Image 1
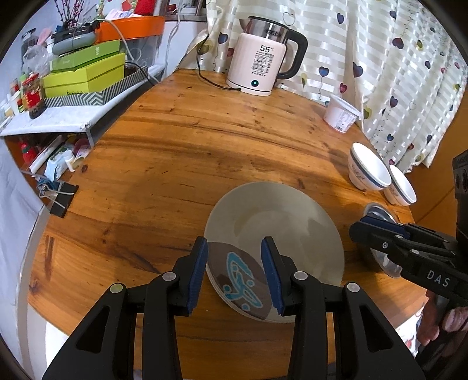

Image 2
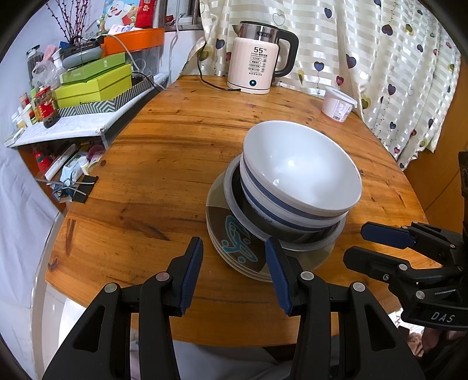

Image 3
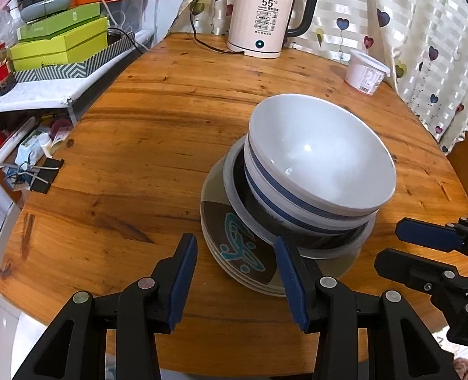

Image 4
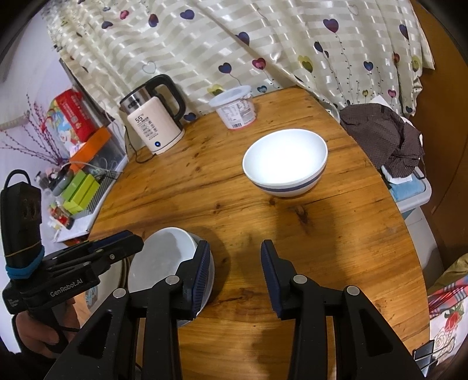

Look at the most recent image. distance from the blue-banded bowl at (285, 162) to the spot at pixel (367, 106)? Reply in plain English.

The real-world distance between the blue-banded bowl at (285, 162) and the spot at pixel (367, 106) is approximately 22 in.

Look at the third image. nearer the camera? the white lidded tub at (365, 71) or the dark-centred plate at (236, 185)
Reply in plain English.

For the white lidded tub at (365, 71) versus the dark-centred plate at (236, 185), closer to the camera is the dark-centred plate.

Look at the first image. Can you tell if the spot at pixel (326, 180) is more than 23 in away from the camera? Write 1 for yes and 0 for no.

0

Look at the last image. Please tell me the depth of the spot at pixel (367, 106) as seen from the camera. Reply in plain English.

Looking through the camera, the spot at pixel (367, 106) is about 18 in away.

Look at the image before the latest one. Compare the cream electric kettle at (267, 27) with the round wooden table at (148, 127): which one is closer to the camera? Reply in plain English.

The nearer to the camera, of the cream electric kettle at (267, 27) and the round wooden table at (148, 127), is the round wooden table.

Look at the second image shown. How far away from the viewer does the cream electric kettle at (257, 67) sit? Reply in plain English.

Relative to the camera, the cream electric kettle at (257, 67) sits at a depth of 17 in.

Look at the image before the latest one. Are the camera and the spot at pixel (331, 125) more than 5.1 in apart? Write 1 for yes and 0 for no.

1

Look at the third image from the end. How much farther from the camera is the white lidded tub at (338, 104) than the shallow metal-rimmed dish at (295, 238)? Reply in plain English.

Depth-wise, the white lidded tub at (338, 104) exceeds the shallow metal-rimmed dish at (295, 238) by 11 in.

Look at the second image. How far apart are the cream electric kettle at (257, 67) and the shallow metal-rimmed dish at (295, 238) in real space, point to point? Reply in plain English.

The distance separating the cream electric kettle at (257, 67) and the shallow metal-rimmed dish at (295, 238) is roughly 20 in.

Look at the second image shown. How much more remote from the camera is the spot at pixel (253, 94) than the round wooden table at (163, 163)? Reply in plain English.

Behind the round wooden table at (163, 163), at a greater camera distance, sits the spot at pixel (253, 94), by 9 in.

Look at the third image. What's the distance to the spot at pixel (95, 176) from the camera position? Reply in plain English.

The spot at pixel (95, 176) sits 8 in from the camera.

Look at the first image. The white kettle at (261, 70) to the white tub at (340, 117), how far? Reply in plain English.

Between the white kettle at (261, 70) and the white tub at (340, 117), the distance is 11 in.

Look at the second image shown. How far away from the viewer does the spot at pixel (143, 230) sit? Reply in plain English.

Measured from the camera, the spot at pixel (143, 230) is 7 in away.

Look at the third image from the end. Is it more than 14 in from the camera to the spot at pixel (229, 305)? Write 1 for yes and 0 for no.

0

